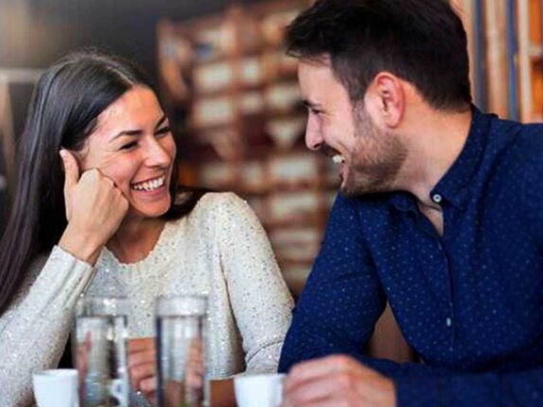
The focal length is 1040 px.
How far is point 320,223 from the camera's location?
436 cm

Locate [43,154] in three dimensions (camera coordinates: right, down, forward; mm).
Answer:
(-450, -98, 2071)

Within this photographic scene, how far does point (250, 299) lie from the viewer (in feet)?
6.59

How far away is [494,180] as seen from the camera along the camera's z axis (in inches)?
58.8

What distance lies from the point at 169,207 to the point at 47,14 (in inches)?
95.9

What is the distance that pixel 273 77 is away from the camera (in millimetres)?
4459

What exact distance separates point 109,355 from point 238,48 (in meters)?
3.28

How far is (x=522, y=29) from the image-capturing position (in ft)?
11.2

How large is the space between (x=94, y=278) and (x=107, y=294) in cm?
4

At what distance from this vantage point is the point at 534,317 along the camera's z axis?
56.9 inches

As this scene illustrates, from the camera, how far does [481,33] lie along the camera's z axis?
321 centimetres

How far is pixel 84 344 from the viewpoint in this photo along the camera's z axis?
1348mm

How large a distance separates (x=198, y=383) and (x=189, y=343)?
5cm

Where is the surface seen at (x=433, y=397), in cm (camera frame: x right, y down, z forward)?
(19, 23, 122)

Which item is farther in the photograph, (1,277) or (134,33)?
(134,33)

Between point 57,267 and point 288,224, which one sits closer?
point 57,267

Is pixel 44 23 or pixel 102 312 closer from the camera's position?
pixel 102 312

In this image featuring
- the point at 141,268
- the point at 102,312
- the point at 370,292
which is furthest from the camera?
the point at 141,268

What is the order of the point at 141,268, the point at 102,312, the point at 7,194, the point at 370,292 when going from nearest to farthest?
1. the point at 102,312
2. the point at 370,292
3. the point at 141,268
4. the point at 7,194

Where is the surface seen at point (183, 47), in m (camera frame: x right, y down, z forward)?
(-0.38, -0.67, 4.49)

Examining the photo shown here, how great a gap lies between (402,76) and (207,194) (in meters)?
0.77

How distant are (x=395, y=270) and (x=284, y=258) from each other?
2752mm

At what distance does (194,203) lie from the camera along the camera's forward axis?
7.18ft
